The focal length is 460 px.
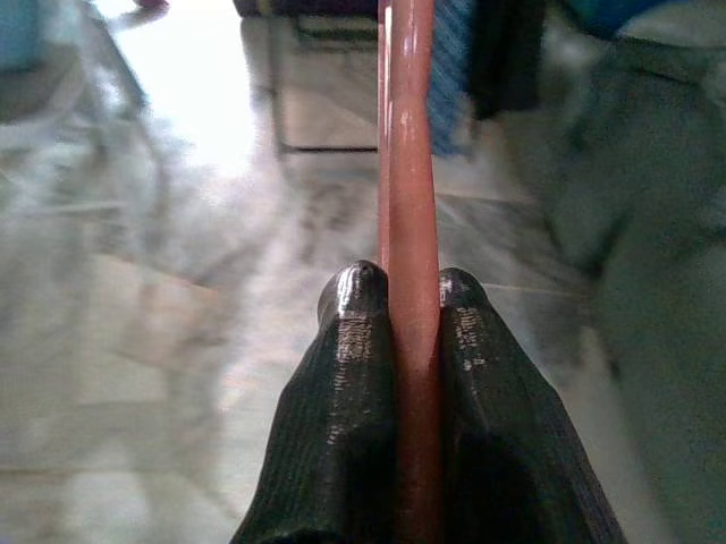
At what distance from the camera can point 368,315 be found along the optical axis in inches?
2.85

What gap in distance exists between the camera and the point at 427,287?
0.076 meters

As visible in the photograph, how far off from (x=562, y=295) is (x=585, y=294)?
5.3cm

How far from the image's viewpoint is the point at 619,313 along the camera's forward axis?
81.8 cm

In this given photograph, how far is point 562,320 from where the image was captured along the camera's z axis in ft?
3.124

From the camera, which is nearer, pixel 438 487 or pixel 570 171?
pixel 438 487

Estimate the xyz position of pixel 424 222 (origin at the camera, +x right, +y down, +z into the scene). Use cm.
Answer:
(1.1, -0.8, 8.3)

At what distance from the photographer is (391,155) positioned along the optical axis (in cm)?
9.2

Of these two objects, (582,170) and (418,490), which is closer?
(418,490)

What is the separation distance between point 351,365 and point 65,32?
113.5 centimetres

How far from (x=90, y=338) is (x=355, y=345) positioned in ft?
3.320

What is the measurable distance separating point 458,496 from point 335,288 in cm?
3.9

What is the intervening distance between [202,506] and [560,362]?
2.263ft

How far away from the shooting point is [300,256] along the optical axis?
1.054 meters

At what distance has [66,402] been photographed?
0.846 meters

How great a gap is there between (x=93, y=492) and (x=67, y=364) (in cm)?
24.5

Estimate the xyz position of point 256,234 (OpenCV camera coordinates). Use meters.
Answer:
(-0.257, -0.085, 1.103)

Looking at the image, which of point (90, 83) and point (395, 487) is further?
point (90, 83)

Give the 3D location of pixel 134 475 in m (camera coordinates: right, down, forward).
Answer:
(-0.393, 0.351, 0.789)

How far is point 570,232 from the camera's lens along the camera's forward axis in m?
0.967

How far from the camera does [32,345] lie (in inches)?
35.57
